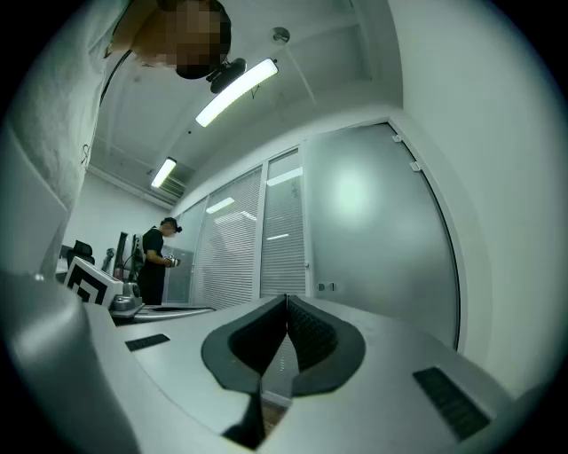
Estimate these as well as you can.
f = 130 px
Q1. Estimate depth: pixel (286, 102). [metres] Number only.
A1. 1.70

Q2. Quick one: pixel (360, 301) nearer the lens than pixel (241, 163)? (yes/no)
A2. Yes

Q3. Is it the case that pixel (197, 299) lies farther from the camera than pixel (209, 176)? (yes/no)
A3. No

Q4. How far from the camera would you say pixel (211, 156) is? [metres] Number only.
A4. 2.61

Q5. At what distance from the camera does pixel (233, 173) appear? [metres] Number only.
A5. 1.70

